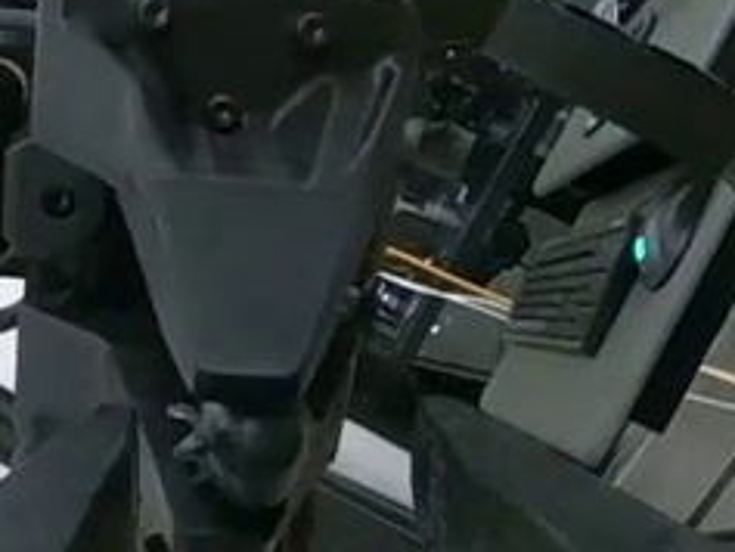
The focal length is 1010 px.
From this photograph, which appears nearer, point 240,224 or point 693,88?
point 240,224

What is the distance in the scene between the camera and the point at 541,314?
4.335 feet

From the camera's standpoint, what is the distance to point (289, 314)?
0.426 feet

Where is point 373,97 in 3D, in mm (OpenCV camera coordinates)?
(0, -28, 160)

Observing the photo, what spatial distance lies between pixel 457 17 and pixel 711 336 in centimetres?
57.4

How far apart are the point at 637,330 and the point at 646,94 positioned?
0.532m

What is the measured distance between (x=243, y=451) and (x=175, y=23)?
2.84 inches

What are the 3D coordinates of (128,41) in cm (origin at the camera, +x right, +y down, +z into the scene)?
(-3.8, -3.7, 15.6)

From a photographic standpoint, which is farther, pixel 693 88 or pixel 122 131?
pixel 693 88

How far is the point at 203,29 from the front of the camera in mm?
158

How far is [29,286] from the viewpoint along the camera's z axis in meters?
0.188

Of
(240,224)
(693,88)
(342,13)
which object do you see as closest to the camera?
(240,224)

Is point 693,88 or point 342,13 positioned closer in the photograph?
point 342,13

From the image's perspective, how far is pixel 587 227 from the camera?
4.121ft

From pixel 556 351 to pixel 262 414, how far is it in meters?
1.162

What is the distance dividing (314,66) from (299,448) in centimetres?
6.7

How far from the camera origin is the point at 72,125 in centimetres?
16.1

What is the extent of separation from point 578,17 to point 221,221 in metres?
0.423

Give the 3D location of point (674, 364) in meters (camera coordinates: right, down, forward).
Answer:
(0.276, 0.081, 0.987)

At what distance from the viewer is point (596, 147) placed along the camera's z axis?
1260mm

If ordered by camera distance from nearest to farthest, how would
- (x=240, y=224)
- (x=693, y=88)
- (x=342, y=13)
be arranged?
1. (x=240, y=224)
2. (x=342, y=13)
3. (x=693, y=88)

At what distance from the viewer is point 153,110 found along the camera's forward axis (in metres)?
0.153

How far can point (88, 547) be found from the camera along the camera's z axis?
0.245ft
